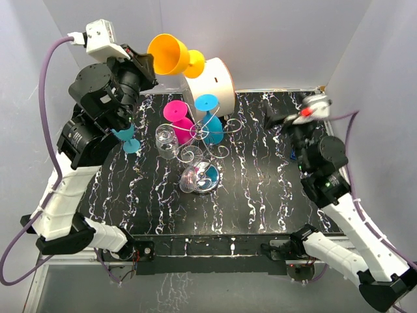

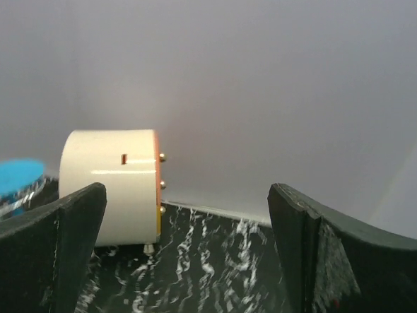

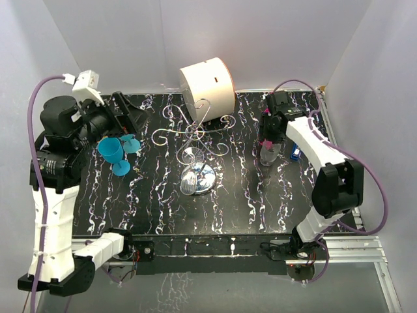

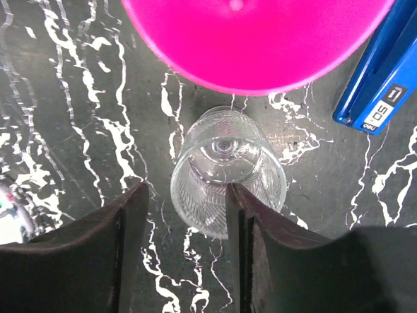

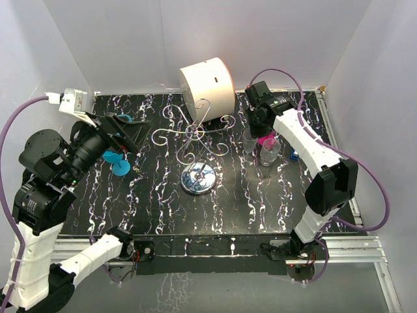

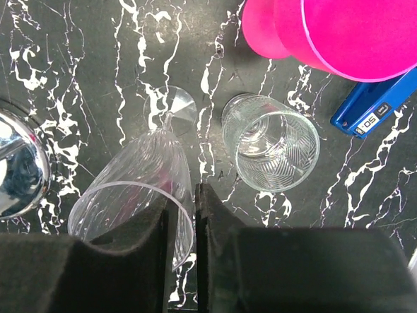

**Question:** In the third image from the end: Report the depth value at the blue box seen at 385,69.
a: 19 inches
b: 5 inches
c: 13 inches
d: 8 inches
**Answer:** d

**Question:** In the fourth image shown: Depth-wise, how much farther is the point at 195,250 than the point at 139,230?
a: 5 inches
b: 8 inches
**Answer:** b

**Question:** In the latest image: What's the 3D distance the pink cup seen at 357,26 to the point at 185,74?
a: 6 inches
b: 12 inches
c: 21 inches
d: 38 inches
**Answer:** a

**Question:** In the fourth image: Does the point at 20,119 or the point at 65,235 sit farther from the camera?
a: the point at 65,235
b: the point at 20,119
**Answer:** b

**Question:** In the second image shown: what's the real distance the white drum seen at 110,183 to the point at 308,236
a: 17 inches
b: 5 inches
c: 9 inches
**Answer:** a

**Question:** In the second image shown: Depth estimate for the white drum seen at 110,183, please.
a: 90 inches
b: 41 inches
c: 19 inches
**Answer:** c

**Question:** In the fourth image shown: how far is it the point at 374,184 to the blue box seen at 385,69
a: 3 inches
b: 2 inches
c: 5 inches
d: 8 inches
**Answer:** c

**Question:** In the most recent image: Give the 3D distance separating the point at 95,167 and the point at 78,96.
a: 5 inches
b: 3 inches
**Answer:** b

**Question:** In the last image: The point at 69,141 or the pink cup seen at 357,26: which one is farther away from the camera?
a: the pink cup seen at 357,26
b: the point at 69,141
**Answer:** b

